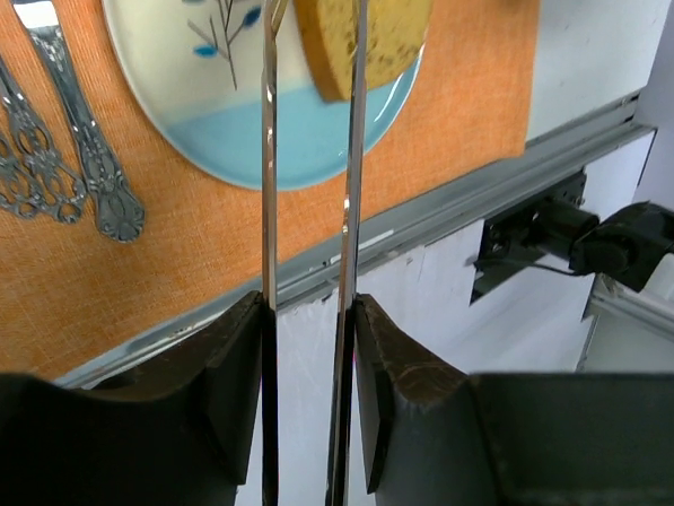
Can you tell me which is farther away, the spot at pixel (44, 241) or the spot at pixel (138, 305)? Comparing how far the spot at pixel (44, 241) and the spot at pixel (138, 305) are from the camera, the farther is the spot at pixel (138, 305).
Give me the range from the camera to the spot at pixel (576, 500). The distance from the camera to the spot at pixel (576, 500) is 29 millimeters.
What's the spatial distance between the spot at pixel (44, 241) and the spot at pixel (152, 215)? As the crow flies, the spot at pixel (44, 241) to the spot at pixel (152, 215) is 56 millimeters.
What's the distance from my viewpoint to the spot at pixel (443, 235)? The photo places the spot at pixel (443, 235) at a depth of 446 millimeters.
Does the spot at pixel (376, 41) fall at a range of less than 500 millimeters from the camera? yes
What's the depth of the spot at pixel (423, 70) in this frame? From the lens, the spot at pixel (423, 70) is about 338 millimeters away.
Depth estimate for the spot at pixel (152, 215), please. Measured from the camera, the spot at pixel (152, 215) is 253 millimeters away.
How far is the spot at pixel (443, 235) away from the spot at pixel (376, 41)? In the real scene, the spot at pixel (443, 235) and the spot at pixel (376, 41) are separated by 227 millimeters, point to point.
